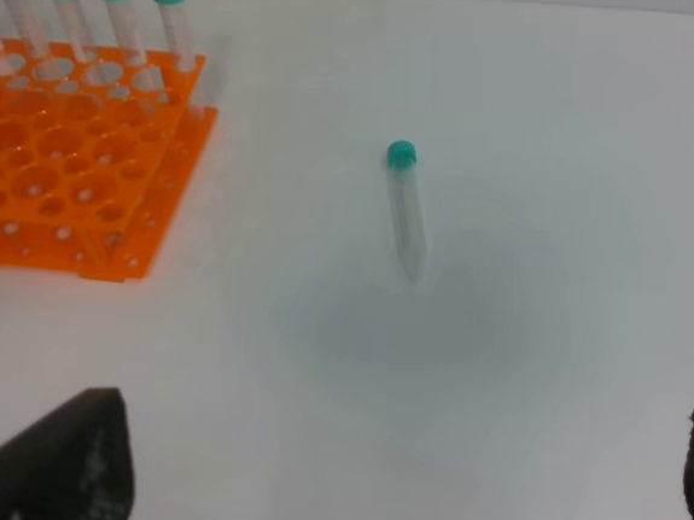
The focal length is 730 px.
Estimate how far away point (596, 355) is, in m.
0.40
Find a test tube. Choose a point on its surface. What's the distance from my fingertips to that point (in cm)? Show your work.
Where the fingertips would meet: at (403, 431), depth ≈ 12.0 cm
Test tube: at (403, 177), depth ≈ 48.9 cm
Ahead = object depth - fingertip depth = 48.9 - 12.0 = 36.9 cm
Right of the fingertips ≈ 0.8 cm
Down from the fingertips ≈ -7.7 cm
Distance = √(ahead² + right² + down²) = √(36.9² + 0.8² + (-7.7)²) = 37.7 cm
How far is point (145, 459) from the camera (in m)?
0.35
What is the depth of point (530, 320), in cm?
41.5
